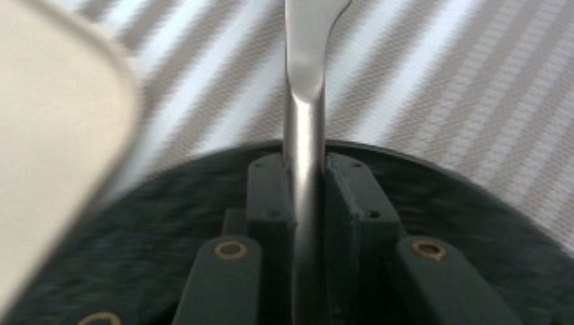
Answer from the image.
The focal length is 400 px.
(1) Please report the distance between the lens and the knife at (x=316, y=37). Use a full sentence.
Solution: The camera is separated from the knife at (x=316, y=37) by 105 millimeters.
(2) depth check: the black plate at (x=157, y=220) vs point (x=409, y=320), which is farther
Use a full sentence.
Solution: Of the pair the black plate at (x=157, y=220) and point (x=409, y=320), the one farther out is the black plate at (x=157, y=220).
(3) Please compute the straight-line distance between the black plate at (x=157, y=220) and point (x=364, y=149). Use a full sentence.
Solution: The 3D distance between the black plate at (x=157, y=220) and point (x=364, y=149) comes to 70 millimeters.
(4) Is it more than 300 millimeters from the camera to point (x=544, y=95)?
Solution: No.
